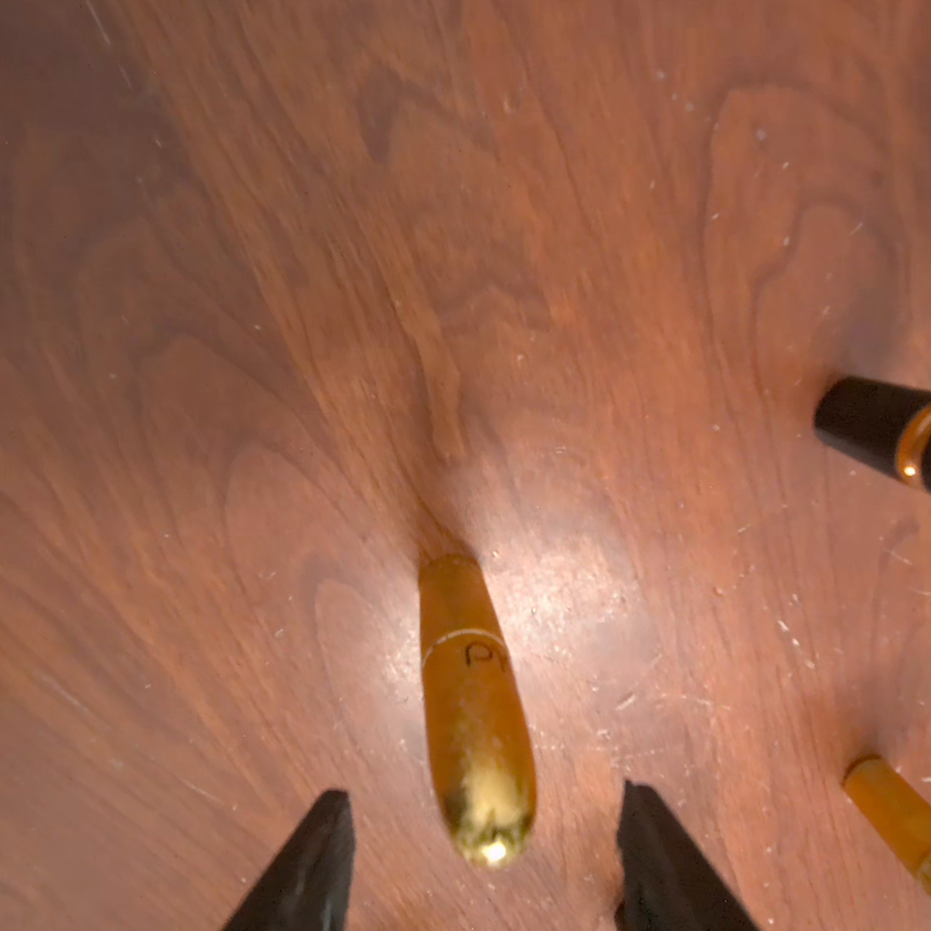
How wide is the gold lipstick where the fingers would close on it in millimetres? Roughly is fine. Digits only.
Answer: 18
